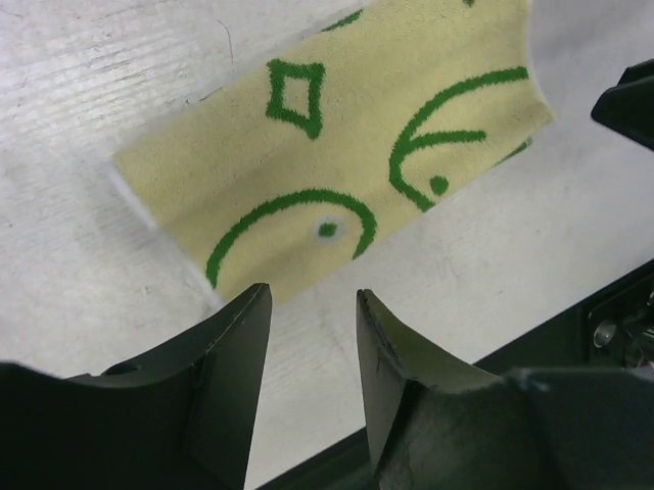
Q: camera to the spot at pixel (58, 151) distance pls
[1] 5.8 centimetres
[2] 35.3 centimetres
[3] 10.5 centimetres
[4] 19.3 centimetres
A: [4]
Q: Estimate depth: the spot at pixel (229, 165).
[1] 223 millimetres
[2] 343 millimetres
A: [1]
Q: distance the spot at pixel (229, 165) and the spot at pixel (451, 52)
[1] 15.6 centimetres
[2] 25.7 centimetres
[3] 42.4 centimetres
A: [1]
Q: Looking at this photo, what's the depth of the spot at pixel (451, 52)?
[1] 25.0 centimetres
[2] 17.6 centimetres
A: [1]
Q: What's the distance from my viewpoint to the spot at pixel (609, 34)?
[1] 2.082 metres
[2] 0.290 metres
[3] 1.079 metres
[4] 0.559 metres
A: [2]
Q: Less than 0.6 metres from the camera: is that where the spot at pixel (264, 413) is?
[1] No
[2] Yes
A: [2]
